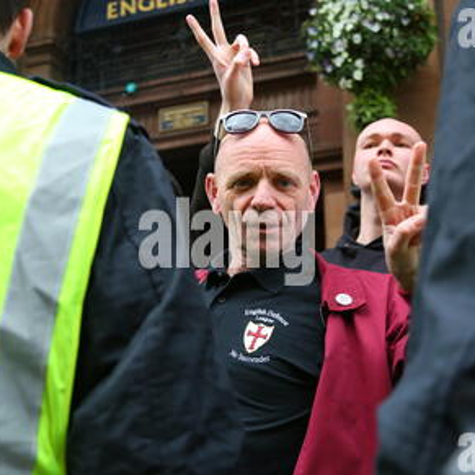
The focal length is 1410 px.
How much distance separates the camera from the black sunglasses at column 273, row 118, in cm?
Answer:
239.5 centimeters
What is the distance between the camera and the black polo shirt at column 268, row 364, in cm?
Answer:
216.1 centimeters
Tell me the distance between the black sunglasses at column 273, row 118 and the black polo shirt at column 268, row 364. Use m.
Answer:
0.464 meters
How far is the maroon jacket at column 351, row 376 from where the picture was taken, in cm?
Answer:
209.9 centimeters
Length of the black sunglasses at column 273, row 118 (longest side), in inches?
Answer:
6.0 inches
